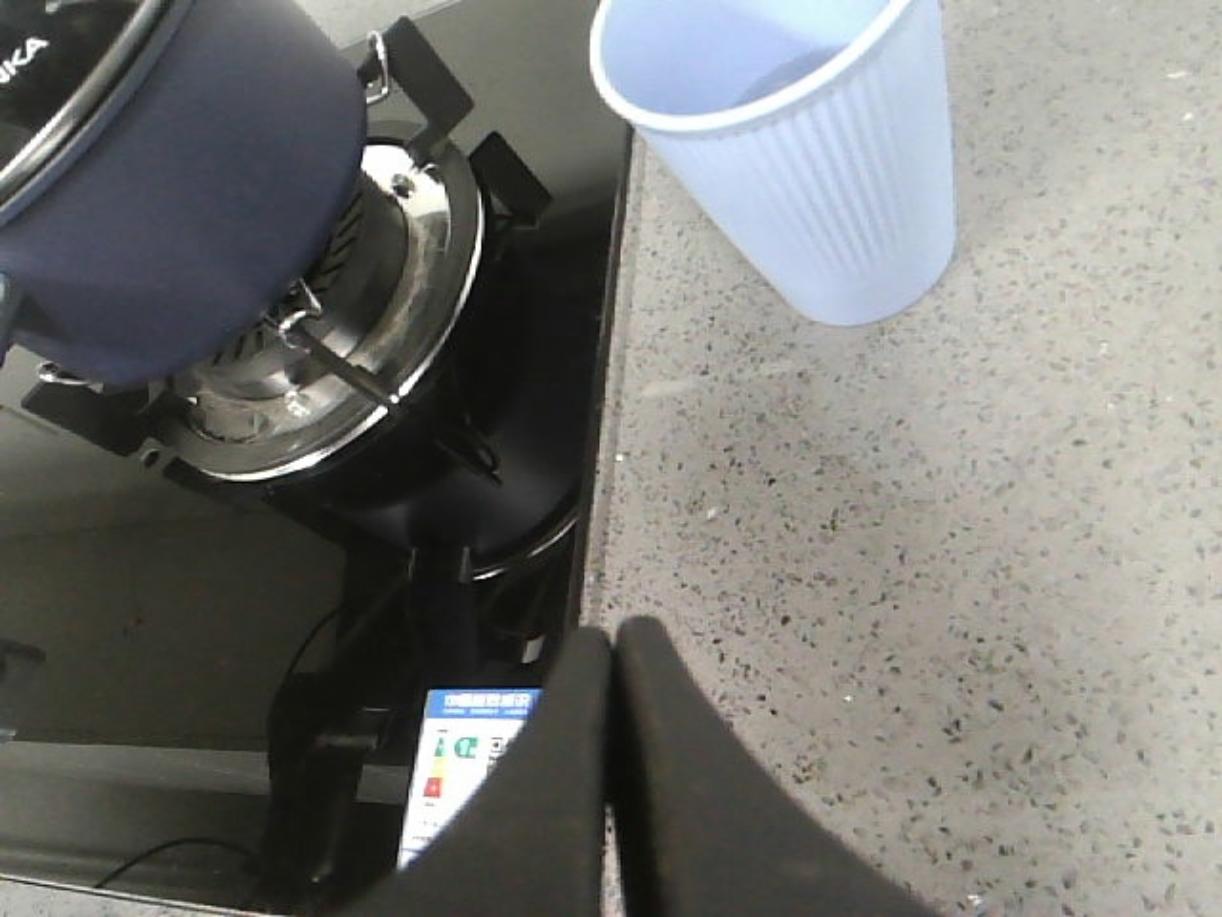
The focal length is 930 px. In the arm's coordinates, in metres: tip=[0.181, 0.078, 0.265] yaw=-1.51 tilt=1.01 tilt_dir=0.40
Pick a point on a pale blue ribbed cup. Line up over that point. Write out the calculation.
Pale blue ribbed cup: at (799, 115)
Where the gripper would land: (907, 846)
Gap right in the image ≈ 0.029 m, ignoring height (the point only appears left of the landing spot because of the viewpoint)
Gap up in the image ≈ 0.131 m
Image right, in the arm's axes = (cos(yaw), sin(yaw)) = (cos(-1.51), sin(-1.51)) = (0.061, -0.998)
Image up, in the arm's axes = (-sin(yaw), cos(yaw)) = (0.998, 0.061)
Move = gap right × image right + gap up × image up = 0.029 × (0.061, -0.998) + 0.131 × (0.998, 0.061) = (0.133, -0.021) m
Goal = tip + move = (0.181, 0.078) + (0.133, -0.021) = (0.314, 0.057) m
Length of the move = √(0.133² + (-0.021)²) = 0.135 m
Lined up before the move (within 0.02 m)? 0.135 ≥ 0.02, so no
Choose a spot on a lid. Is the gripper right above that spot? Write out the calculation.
Lid: at (65, 48)
Where the gripper would land: (907, 846)
Gap right in the image ≈ -0.154 m
Gap up in the image ≈ 0.203 m
Image right, in the arm's axes = (cos(yaw), sin(yaw)) = (cos(-1.51), sin(-1.51)) = (0.061, -0.998)
Image up, in the arm's axes = (-sin(yaw), cos(yaw)) = (0.998, 0.061)
Move = gap right × image right + gap up × image up = -0.154 × (0.061, -0.998) + 0.203 × (0.998, 0.061) = (0.193, 0.166) m
Goal = tip + move = (0.181, 0.078) + (0.193, 0.166) = (0.374, 0.244) m
Length of the move = √(0.193² + 0.166²) = 0.255 m
Lined up (within 0.02 m)? 0.255 ≥ 0.02, so no
